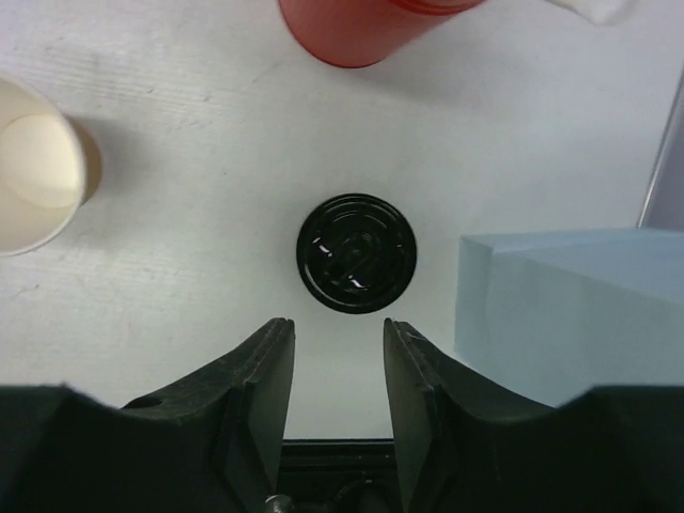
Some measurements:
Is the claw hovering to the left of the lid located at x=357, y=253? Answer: Yes.
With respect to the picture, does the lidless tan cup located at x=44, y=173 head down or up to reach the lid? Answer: down
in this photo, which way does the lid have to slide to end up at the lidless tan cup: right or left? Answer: left
